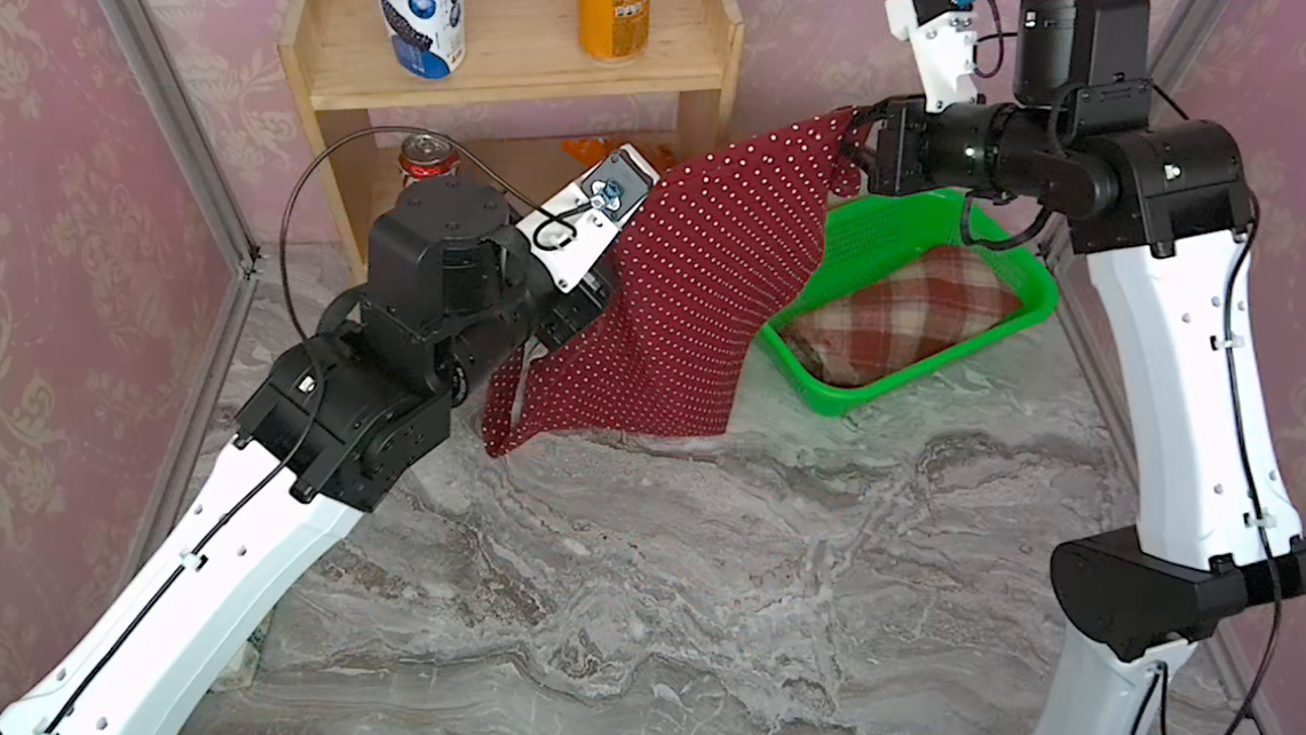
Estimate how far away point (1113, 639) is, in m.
0.515
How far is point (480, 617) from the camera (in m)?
0.892
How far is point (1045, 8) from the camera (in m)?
0.498
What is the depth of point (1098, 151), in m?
0.468
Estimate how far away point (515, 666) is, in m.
0.863
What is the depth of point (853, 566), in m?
0.929
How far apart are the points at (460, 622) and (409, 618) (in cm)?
5.5
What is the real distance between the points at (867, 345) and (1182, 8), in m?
0.510
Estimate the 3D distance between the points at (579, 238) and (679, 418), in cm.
44.7
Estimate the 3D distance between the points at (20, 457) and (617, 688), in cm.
61.8
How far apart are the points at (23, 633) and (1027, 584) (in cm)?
101.7
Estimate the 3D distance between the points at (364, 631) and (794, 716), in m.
0.445
